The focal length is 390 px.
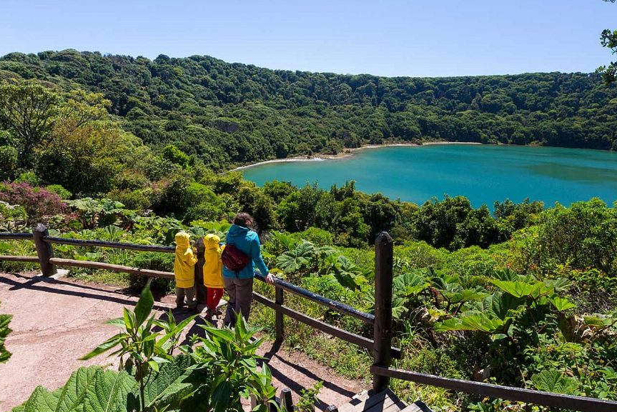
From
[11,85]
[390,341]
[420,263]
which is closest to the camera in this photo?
[390,341]

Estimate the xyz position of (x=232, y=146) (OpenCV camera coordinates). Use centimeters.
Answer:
(-1579, -1222, 7932)

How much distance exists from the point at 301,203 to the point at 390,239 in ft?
97.2

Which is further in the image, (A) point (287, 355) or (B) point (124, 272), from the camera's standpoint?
(B) point (124, 272)

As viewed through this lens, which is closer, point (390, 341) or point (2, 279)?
point (390, 341)

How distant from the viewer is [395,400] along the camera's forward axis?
272 centimetres

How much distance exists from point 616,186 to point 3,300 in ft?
278

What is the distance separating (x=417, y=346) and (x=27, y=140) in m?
26.2

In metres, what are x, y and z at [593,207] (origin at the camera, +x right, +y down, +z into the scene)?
(6.13, 0.03, 8.52)

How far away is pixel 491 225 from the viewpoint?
33.2m

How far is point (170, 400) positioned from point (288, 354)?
8.34 feet

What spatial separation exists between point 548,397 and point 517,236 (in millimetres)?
11348

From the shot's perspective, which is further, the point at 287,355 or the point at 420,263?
the point at 420,263

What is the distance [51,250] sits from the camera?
210 inches

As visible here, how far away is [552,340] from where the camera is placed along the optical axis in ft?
10.8

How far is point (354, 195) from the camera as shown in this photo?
4135 cm

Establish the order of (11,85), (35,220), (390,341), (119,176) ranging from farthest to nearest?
(11,85)
(119,176)
(35,220)
(390,341)

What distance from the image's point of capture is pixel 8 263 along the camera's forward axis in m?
5.78

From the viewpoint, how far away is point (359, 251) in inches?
452

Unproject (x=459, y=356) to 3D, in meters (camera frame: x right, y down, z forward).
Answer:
(1.36, 1.36, 3.57)

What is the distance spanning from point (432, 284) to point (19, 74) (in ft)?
225

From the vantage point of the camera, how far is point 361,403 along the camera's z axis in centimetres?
269

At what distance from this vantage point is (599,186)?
67890 millimetres
